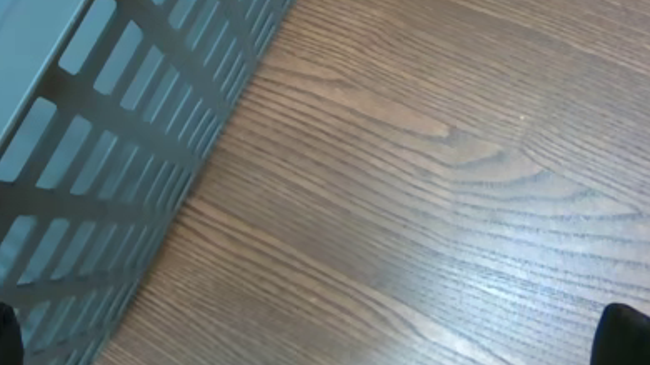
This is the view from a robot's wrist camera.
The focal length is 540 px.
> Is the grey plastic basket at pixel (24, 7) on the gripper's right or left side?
left
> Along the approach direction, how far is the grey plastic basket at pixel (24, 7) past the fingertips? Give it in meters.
0.060
